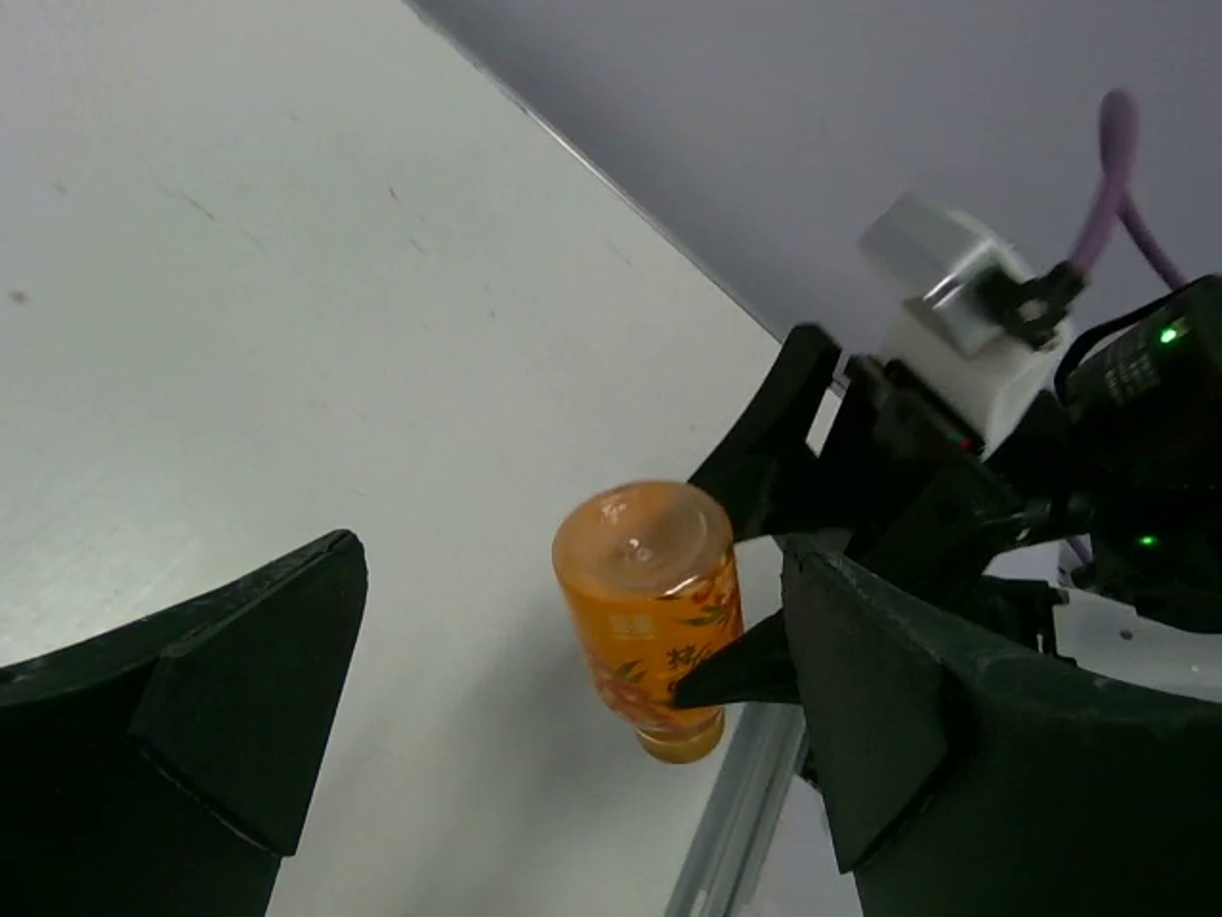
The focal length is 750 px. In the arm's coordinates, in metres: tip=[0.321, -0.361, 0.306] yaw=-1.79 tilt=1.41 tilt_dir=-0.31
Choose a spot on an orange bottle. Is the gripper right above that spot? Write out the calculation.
Orange bottle: at (650, 612)
Where the gripper would land: (307, 742)
Gap right in the image: about 0.066 m
Gap up in the image: about 0.019 m
Image right, in the arm's axes = (cos(yaw), sin(yaw)) = (cos(-1.79), sin(-1.79)) = (-0.217, -0.976)
Image up, in the arm's axes = (-sin(yaw), cos(yaw)) = (0.976, -0.217)
Move = gap right * image right + gap up * image up = 0.066 * (-0.217, -0.976) + 0.019 * (0.976, -0.217) = (0.004, -0.069) m
Target = tip + move = (0.321, -0.361) + (0.004, -0.069) = (0.325, -0.430) m
Distance to move = sqrt(0.004^2 + (-0.069)^2) = 0.069 m
Lined up (within 0.02 m)? 0.069 >= 0.02, so no
